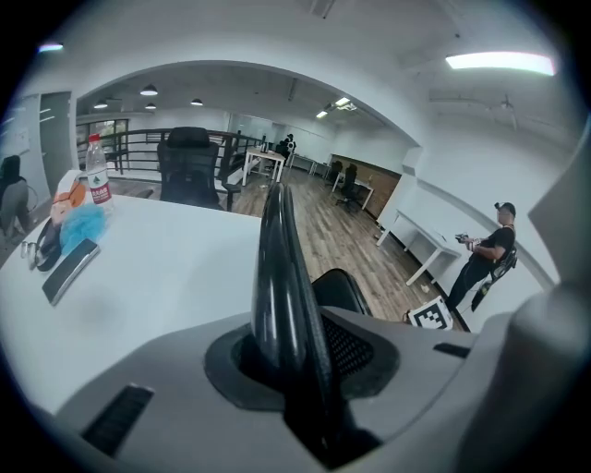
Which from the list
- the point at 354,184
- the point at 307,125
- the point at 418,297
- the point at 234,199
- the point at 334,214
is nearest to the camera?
the point at 418,297

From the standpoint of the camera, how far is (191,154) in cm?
91.6

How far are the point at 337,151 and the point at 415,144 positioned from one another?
14.288ft

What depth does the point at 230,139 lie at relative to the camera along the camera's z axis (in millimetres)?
1906

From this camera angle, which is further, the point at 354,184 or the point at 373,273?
the point at 354,184

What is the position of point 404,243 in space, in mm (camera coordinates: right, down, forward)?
(2453, 96, 2790)

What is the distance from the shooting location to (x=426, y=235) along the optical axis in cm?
153.4

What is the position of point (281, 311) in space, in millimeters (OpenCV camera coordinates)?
(-9, 38, 67)

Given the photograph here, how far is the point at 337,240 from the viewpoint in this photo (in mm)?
2123

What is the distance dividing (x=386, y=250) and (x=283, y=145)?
469.4 cm

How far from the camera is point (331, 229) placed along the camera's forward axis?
237.4 cm

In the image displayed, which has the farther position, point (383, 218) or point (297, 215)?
point (383, 218)

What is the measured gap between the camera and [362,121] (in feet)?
14.262

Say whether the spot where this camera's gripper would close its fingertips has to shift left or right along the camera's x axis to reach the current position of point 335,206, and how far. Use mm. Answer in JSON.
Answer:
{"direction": "right", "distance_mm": 1003}

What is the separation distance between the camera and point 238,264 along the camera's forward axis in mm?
291

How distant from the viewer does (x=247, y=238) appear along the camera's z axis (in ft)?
1.179

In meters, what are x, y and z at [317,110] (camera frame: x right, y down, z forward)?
(0.849, -5.729, 4.874)

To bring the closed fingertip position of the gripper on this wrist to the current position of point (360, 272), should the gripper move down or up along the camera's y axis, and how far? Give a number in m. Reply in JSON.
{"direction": "down", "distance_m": 0.362}

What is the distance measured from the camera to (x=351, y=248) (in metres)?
2.060

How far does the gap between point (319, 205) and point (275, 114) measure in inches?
203.46

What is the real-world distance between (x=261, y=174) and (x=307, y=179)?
7.243ft

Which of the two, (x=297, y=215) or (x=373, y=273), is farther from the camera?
(x=297, y=215)

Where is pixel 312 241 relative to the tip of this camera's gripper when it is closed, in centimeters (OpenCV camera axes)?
(19.1, -2.2, 178.5)

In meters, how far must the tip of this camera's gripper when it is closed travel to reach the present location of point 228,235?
0.313

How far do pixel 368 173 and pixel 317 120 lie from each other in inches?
143.60

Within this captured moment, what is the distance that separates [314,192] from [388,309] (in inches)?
143.98

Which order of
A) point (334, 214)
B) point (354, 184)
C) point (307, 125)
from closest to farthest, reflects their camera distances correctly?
point (334, 214) → point (354, 184) → point (307, 125)
